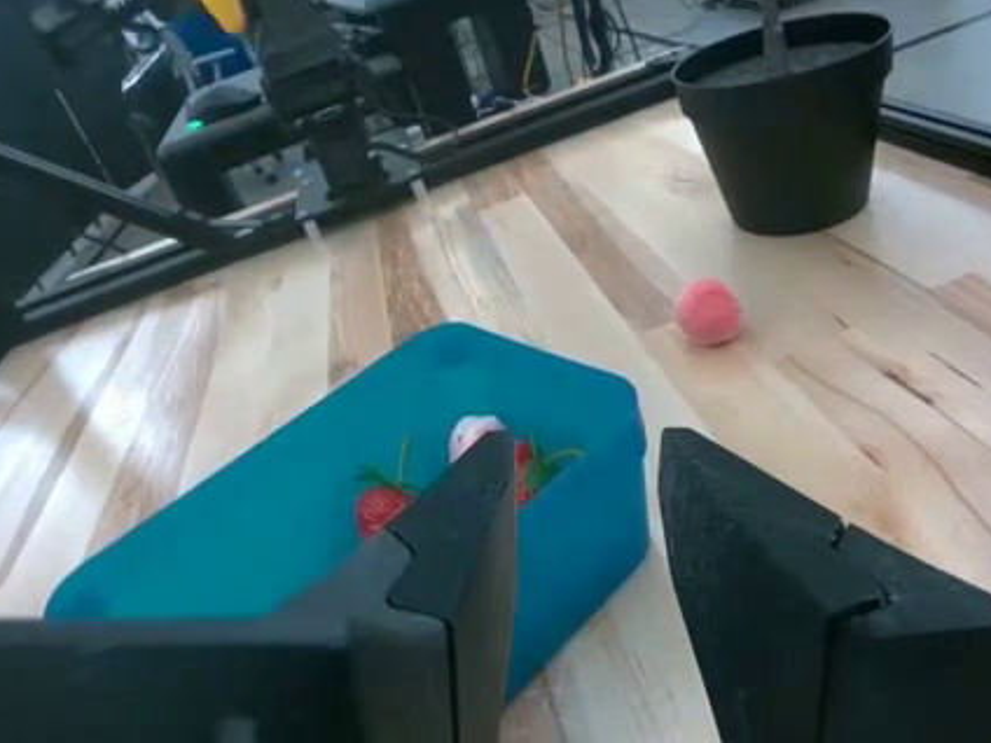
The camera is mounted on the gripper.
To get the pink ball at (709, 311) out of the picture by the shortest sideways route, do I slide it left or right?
Right.

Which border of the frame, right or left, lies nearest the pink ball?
Right.

